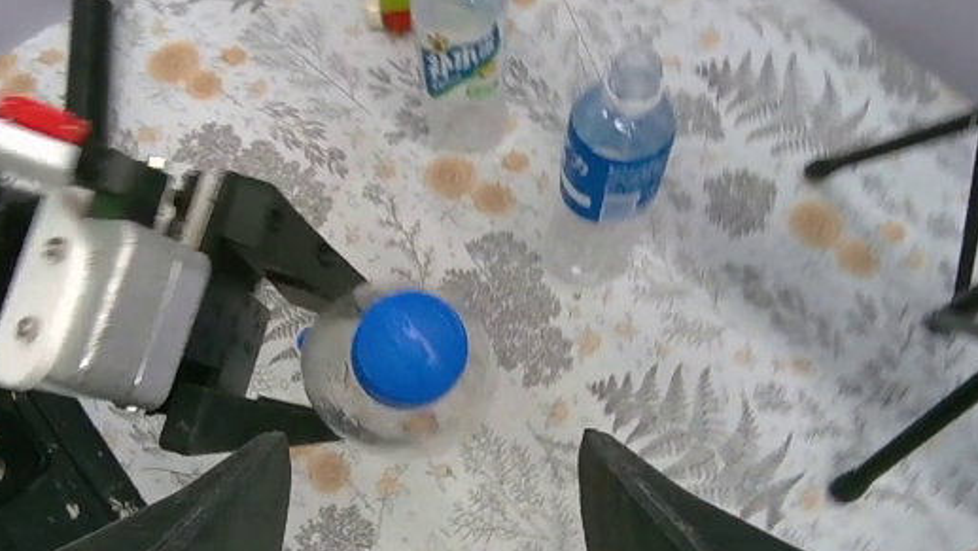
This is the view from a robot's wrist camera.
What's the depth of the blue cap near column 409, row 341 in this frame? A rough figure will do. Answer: About 19 cm.
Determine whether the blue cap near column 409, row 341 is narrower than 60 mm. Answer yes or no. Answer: Yes.
